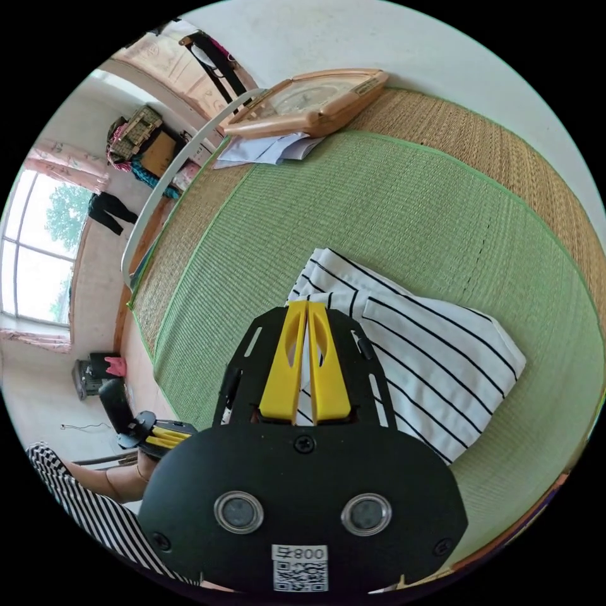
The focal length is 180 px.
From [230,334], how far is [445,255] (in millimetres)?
390

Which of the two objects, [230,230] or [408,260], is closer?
[408,260]

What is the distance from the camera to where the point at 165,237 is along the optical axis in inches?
19.61

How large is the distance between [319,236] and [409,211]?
0.517ft

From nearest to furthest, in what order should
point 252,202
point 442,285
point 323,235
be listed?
point 442,285
point 323,235
point 252,202

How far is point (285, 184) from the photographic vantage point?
0.33 metres

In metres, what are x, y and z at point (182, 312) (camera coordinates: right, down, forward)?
(-0.310, 0.010, 0.385)

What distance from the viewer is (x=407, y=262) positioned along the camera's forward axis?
226mm

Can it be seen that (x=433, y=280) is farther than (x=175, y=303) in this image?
No

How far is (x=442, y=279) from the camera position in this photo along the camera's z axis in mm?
205

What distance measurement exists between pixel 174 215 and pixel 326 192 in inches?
23.31

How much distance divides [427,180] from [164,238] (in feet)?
2.60

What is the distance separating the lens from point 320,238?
279mm

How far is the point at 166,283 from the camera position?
443 millimetres

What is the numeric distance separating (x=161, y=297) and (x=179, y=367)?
235mm

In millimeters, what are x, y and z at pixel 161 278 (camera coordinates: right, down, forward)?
(-470, -97, 459)

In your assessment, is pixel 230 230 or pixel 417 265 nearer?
pixel 417 265

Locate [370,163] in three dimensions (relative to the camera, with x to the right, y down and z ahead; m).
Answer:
(0.127, -0.285, 0.264)

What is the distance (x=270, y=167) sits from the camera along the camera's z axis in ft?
1.16

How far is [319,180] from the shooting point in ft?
0.97

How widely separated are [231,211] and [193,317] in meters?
0.27

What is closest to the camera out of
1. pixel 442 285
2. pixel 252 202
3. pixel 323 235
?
pixel 442 285

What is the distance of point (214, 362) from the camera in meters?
0.33
